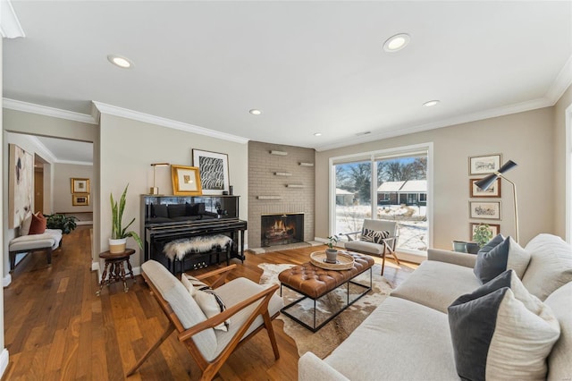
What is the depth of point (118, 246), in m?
2.828
